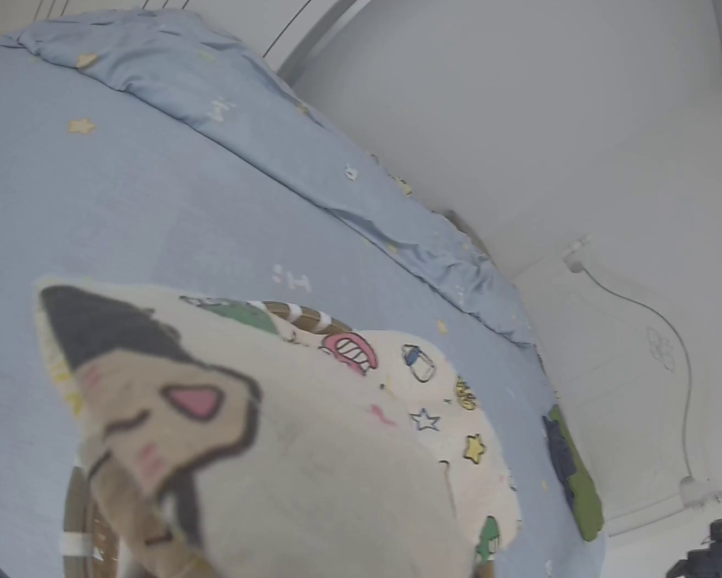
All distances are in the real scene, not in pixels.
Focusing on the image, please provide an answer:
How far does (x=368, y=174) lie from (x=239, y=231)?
0.368 meters

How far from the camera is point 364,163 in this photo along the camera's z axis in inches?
24.96

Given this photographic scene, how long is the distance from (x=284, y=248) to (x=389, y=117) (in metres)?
1.292

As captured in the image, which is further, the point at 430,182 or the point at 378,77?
the point at 430,182

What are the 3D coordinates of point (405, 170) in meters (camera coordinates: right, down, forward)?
(0.240, -0.666, 1.550)

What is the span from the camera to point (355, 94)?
4.048ft

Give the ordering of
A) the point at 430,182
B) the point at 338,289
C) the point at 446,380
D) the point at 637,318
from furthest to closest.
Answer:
the point at 430,182
the point at 637,318
the point at 338,289
the point at 446,380

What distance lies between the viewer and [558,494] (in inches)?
20.32

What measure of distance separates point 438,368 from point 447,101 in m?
1.474

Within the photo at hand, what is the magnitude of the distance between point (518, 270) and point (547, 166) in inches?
27.75

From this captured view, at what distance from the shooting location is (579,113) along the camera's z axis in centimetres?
125.7

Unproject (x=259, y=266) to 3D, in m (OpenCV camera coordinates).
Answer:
(-0.104, -0.025, 0.289)

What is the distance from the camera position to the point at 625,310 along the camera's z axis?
1022mm

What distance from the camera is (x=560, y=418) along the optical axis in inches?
36.63

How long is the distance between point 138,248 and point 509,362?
34.93 inches

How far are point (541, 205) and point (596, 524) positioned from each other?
68.35 inches

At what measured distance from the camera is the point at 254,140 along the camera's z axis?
0.392 meters

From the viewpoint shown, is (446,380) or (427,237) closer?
(446,380)

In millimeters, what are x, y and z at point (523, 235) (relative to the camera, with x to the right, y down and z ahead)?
(1020, -364, 1655)

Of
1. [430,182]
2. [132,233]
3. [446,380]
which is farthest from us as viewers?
[430,182]

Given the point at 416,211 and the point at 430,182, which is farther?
the point at 430,182

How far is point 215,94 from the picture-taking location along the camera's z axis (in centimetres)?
36.3

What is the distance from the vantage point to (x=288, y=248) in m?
0.343
